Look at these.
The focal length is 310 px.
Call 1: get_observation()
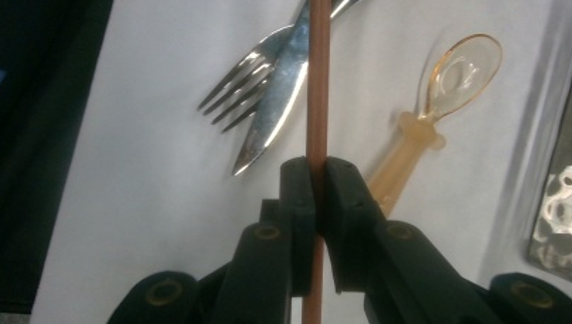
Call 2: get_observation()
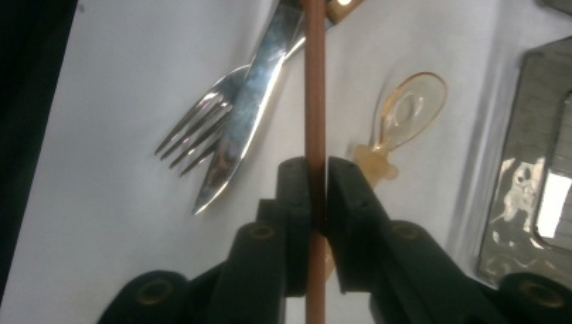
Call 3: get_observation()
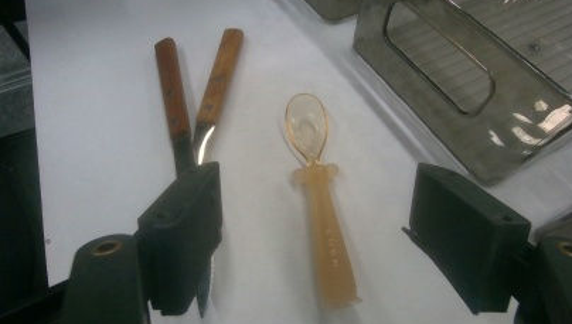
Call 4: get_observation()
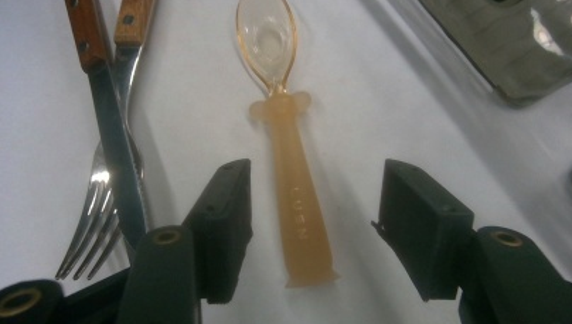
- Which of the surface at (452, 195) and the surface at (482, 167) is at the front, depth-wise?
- The closer one is the surface at (452, 195).
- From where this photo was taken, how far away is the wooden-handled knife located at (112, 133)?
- Somewhere near 13.5 centimeters.
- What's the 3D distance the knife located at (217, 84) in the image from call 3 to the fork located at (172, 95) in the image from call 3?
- It comes to 3.2 centimeters.
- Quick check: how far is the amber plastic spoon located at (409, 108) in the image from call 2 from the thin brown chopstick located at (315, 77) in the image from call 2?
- ~11.3 centimeters
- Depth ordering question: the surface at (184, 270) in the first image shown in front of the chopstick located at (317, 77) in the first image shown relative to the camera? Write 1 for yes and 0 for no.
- 0
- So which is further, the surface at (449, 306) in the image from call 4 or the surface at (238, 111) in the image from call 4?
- That would be the surface at (238, 111) in the image from call 4.
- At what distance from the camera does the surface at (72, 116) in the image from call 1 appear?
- Approximately 16.5 centimeters.
